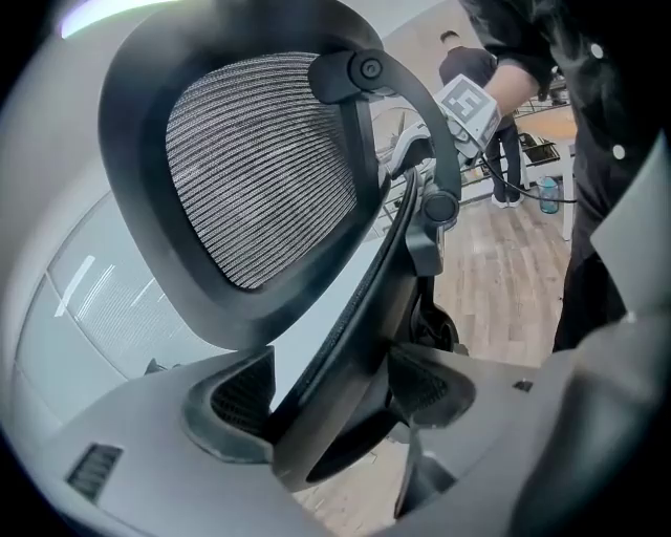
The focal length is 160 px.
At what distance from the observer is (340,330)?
93mm

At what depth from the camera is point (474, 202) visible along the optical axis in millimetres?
1401

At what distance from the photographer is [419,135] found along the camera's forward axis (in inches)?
8.03

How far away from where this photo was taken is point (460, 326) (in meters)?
0.793

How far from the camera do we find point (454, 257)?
1.172 m

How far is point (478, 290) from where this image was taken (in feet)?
2.761

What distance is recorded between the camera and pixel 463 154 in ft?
0.600

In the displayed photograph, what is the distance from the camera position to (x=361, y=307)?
0.098 metres

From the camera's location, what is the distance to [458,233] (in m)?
1.308
